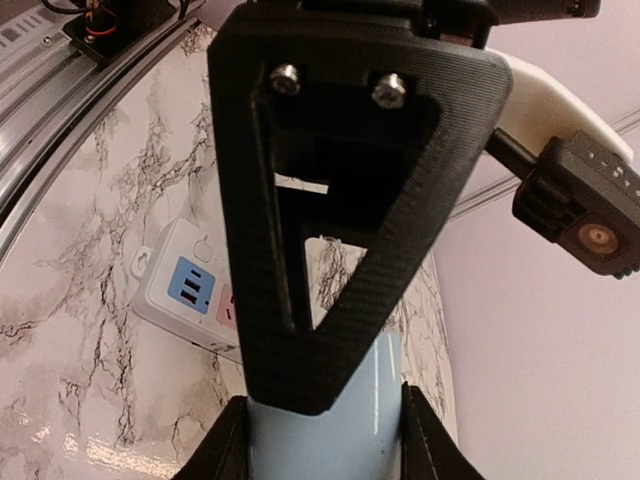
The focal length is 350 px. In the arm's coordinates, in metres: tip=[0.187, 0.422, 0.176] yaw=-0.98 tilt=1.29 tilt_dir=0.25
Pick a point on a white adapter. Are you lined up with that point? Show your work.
White adapter: pixel (183, 295)
Spot straight below the gripper: (315, 412)
Error right in the image ≈ 0.012 m (measured in the arm's xy plane; from this camera angle, the point appears left of the landing spot)
Error up in the image ≈ 0.093 m
Image right, in the arm's axes = (cos(yaw), sin(yaw)) = (cos(-0.98), sin(-0.98)) = (0.557, -0.830)
Image up, in the arm's axes = (-sin(yaw), cos(yaw)) = (0.830, 0.557)
Move = error right × image right + error up × image up = 0.012 × (0.557, -0.830) + 0.093 × (0.830, 0.557) = (0.084, 0.042) m
Goal = tip + move = (0.187, 0.422) + (0.084, 0.042) = (0.271, 0.464) m
Distance to move = √(0.084² + 0.042²) = 0.094 m
Lined up (within 0.02 m)? 0.094 ≥ 0.02, so no
